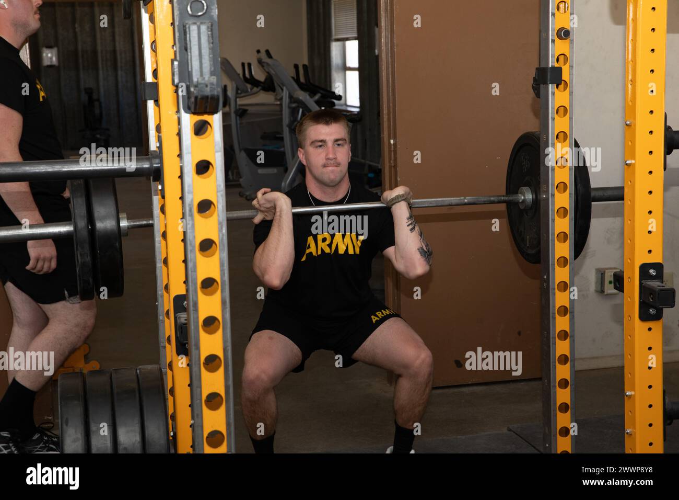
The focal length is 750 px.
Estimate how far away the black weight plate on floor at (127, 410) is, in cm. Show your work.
Opposite edges: (124, 368), (129, 453)
Actual span ≈ 19.4 cm
Span in pixels = √((129 - 124)² + (453 - 368)²) = 85 px
Distance = focal length · actual span / span in pixels = 750 · 19.4 / 85 = 171.2 cm
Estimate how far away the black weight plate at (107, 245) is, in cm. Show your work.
Opposite edges: (102, 177), (110, 298)
Actual span ≈ 26.8 cm
Span in pixels = √((110 - 102)² + (298 - 177)²) = 121 px
Distance = focal length · actual span / span in pixels = 750 · 26.8 / 121 = 166.1 cm
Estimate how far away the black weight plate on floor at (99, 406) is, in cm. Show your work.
Opposite edges: (97, 370), (102, 453)
Actual span ≈ 18.8 cm
Span in pixels = √((102 - 97)² + (453 - 370)²) = 83 px
Distance = focal length · actual span / span in pixels = 750 · 18.8 / 83 = 169.9 cm
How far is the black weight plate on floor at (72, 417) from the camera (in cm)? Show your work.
Opposite edges: (69, 372), (73, 453)
Actual span ≈ 18.3 cm
Span in pixels = √((73 - 69)² + (453 - 372)²) = 81 px
Distance = focal length · actual span / span in pixels = 750 · 18.3 / 81 = 169.4 cm
